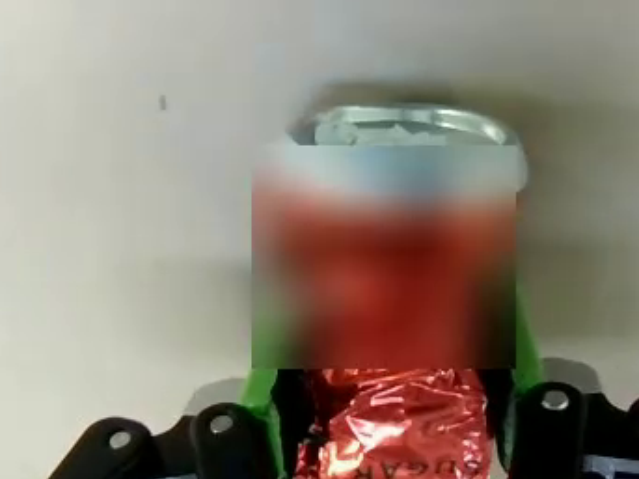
how much farther the point at column 4, row 418 is than the point at column 177, row 340 (m)	0.026
closest to lens, the point at column 403, row 472 or the point at column 69, row 278	point at column 403, row 472
the point at column 60, row 273 distance from lens (m)	0.143
Euclidean distance the point at column 4, row 418 to the point at column 110, row 15 (m)	0.113
distance camera to the point at column 151, row 205 (m)	0.131
camera-to-point at column 110, row 15 distance (m)	0.118
